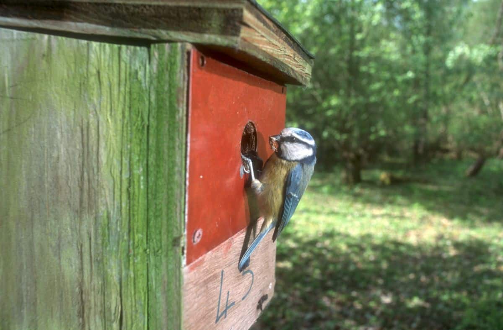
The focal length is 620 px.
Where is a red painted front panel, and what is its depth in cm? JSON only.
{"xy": [223, 145], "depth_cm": 40.9}
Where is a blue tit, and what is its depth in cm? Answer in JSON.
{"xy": [281, 182], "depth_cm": 48.4}
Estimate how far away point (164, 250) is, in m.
0.36
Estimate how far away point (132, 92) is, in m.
0.36
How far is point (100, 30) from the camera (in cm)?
36.7
